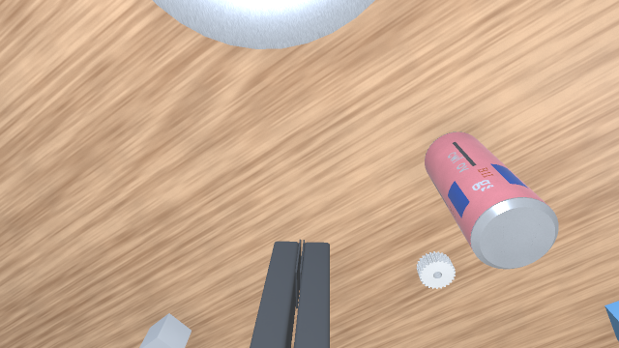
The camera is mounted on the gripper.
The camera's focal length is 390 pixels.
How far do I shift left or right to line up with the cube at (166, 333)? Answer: 166 mm to the left
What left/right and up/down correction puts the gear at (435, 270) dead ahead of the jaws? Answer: 123 mm to the right; 147 mm down
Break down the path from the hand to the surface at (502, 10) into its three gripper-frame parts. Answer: 147 mm to the right; 98 mm up; 201 mm forward
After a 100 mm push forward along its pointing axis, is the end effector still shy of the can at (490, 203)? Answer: No
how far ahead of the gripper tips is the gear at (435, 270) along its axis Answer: 189 mm
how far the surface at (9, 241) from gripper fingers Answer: 411 mm
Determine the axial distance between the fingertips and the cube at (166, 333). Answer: 177 mm
